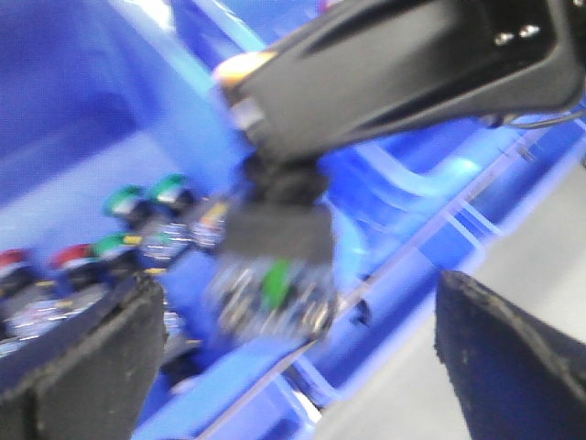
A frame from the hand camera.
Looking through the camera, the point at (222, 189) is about 385 mm away.
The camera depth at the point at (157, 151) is 458 mm.
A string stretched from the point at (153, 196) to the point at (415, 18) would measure 342 mm.
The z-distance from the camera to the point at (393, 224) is 349 mm.
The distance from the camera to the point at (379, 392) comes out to 1055 mm.
